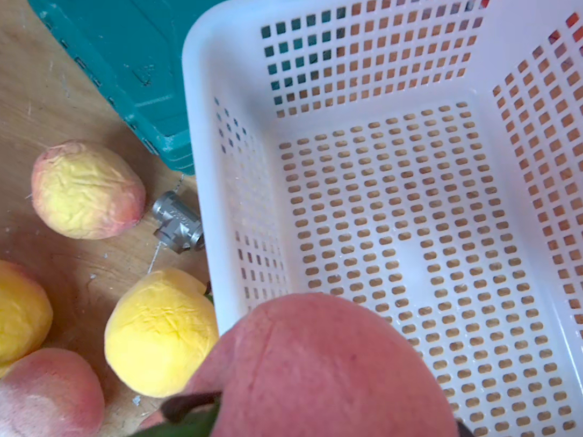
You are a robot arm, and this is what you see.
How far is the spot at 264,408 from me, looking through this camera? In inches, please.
2.8 inches
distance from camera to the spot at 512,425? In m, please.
0.247 meters
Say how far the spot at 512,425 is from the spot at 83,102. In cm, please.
44.2 centimeters
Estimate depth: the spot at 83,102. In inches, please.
13.9 inches
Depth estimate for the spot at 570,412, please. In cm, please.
24.7 centimeters
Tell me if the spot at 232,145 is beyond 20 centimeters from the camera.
yes
